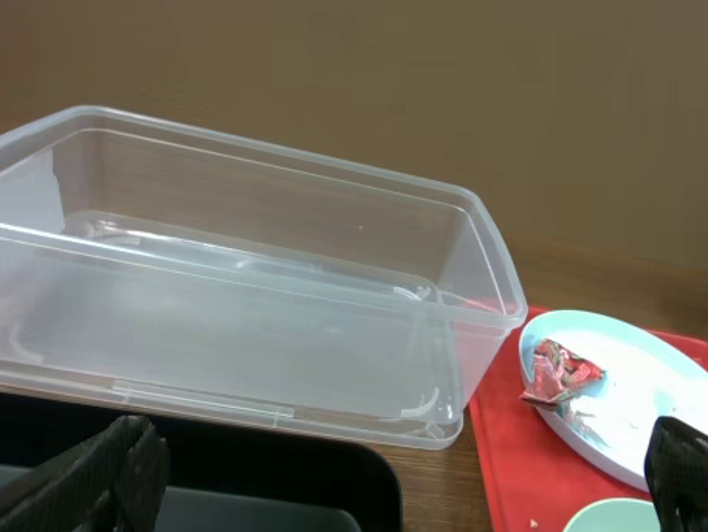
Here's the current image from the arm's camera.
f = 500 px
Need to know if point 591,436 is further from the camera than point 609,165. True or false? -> False
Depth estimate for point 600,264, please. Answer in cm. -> Approx. 58.3 centimeters
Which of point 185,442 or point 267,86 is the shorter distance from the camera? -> Point 185,442
